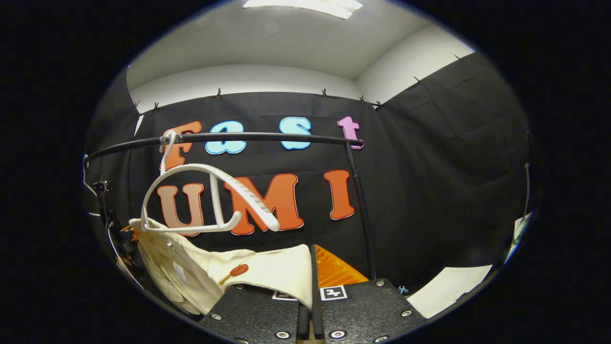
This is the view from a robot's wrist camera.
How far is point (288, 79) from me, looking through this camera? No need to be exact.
About 1.70 metres.
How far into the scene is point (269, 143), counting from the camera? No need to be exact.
About 0.85 metres.
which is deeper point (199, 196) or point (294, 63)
Point (294, 63).
